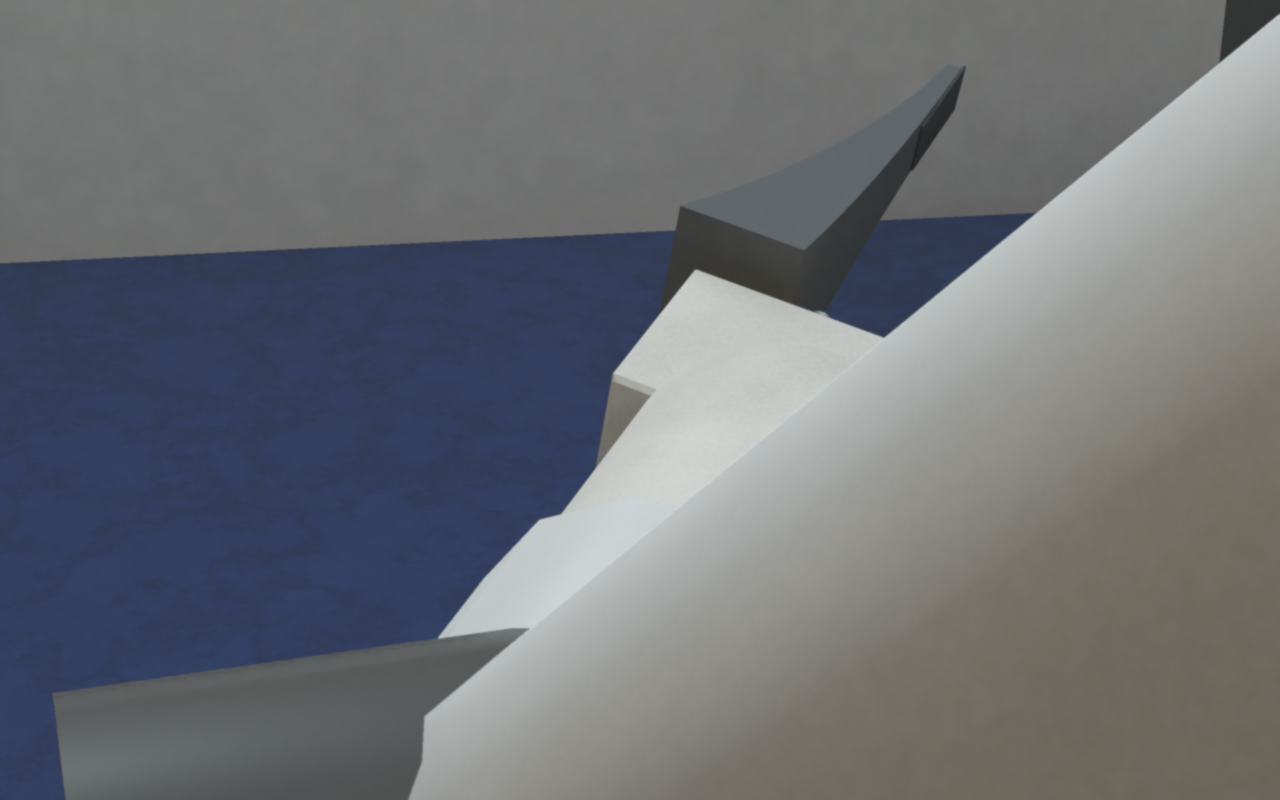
<question>Which object has the greater depth, pixel (214, 10) or pixel (277, 793)?</question>
<answer>That's pixel (214, 10).</answer>
<question>Verify: pixel (662, 358) has smaller depth from the camera than pixel (631, 332).</question>
<answer>Yes.</answer>
<question>Compare the depth of pixel (642, 500) and pixel (260, 17). Which is farther?</question>
<answer>Looks like pixel (260, 17).</answer>
<question>Tell me the distance from the camera to pixel (1056, 670). No need to be exact.</question>
<answer>About 216 millimetres.</answer>
<question>Estimate how far pixel (1056, 670) lies from pixel (662, 358) in the physical scene. No need to be exact.</question>
<answer>approx 233 millimetres</answer>
<question>distance pixel (631, 332) and pixel (642, 500)
No need to be exact.</question>
<answer>approx 2557 millimetres</answer>
